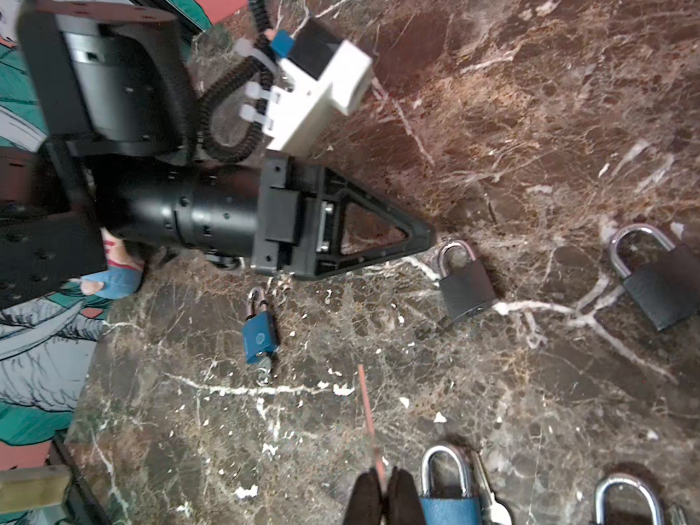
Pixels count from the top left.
Q1. Q: distance between the spot at pixel (596, 312) and the spot at pixel (479, 514)?
a. 76 mm b. 195 mm c. 122 mm
A1. c

Q2. What's the camera's distance to the spot at pixel (22, 443)?
a. 644 mm b. 919 mm c. 316 mm d. 451 mm
A2. a

Q3. How far does the spot at pixel (560, 409) lie from the point of view of this shot?
a. 188 mm b. 89 mm
A3. a

Q4. Is the spot at pixel (596, 312) nearer than 400 mm to the camera or not?
a. Yes b. No
A4. a

Q5. How far away does the spot at pixel (479, 514) sit from the point where this was shot?
a. 304 mm b. 191 mm
A5. b

Q6. Need to know how much deeper the spot at pixel (248, 27) is than the spot at pixel (446, 61).
a. 279 mm b. 476 mm
A6. a

